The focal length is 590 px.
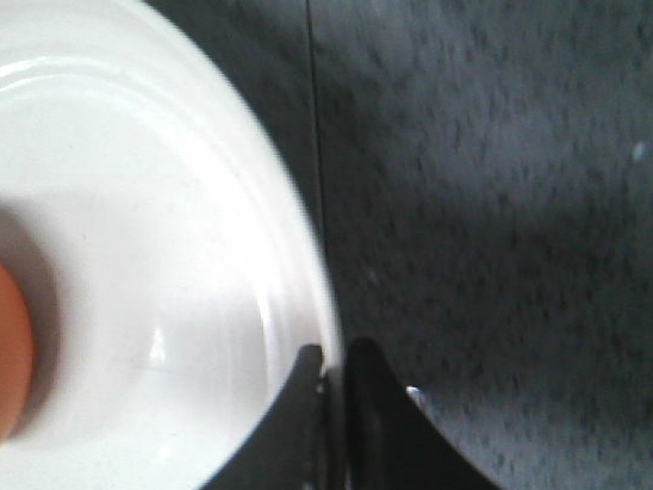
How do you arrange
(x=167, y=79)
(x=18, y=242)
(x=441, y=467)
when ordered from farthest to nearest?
(x=18, y=242) > (x=167, y=79) > (x=441, y=467)

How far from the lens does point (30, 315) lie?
6.85 inches

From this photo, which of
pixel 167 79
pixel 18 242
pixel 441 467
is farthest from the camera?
pixel 18 242

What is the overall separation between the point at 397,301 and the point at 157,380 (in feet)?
0.236

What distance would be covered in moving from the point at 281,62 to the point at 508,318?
104 millimetres

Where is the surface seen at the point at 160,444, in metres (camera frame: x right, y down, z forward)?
(-0.045, 0.053, 0.161)

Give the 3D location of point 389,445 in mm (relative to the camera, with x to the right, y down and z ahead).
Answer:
(8, 26, 78)

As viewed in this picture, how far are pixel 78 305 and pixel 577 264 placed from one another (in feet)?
0.465

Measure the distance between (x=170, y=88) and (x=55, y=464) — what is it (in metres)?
0.110

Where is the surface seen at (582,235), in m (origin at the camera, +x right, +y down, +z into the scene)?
(0.072, -0.003, 0.165)

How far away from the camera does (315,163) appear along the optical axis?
18.3 centimetres

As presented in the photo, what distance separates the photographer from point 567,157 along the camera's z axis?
0.543 feet

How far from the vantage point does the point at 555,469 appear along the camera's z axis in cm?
17.0

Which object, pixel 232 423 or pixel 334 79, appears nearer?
pixel 232 423

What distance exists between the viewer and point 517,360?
0.171 metres

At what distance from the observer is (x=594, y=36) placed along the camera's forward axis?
16.3cm

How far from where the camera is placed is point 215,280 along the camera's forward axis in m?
0.157

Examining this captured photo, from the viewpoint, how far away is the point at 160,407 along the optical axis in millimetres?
162

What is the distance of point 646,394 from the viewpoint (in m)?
0.163

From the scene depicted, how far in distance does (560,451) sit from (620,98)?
100 mm

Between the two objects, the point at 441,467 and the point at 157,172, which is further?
the point at 157,172

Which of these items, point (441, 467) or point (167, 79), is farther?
point (167, 79)

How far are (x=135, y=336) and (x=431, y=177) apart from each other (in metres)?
0.096
